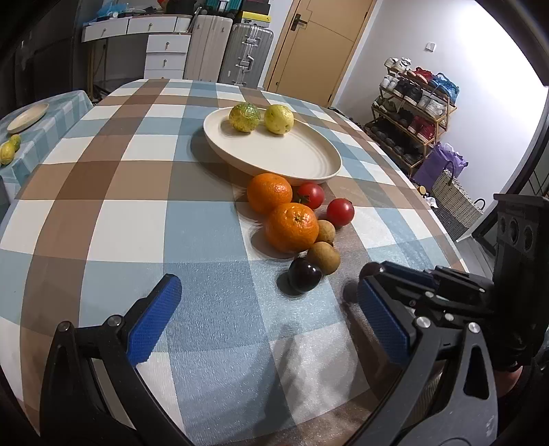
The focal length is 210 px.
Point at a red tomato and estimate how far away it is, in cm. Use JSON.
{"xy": [340, 212], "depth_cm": 22.6}
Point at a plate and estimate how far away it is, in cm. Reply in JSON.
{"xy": [300, 155], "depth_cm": 32.5}
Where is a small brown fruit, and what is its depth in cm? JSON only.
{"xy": [321, 254], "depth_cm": 17.1}
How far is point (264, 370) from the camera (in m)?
0.118
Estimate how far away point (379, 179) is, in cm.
38.7
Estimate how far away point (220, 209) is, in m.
0.209
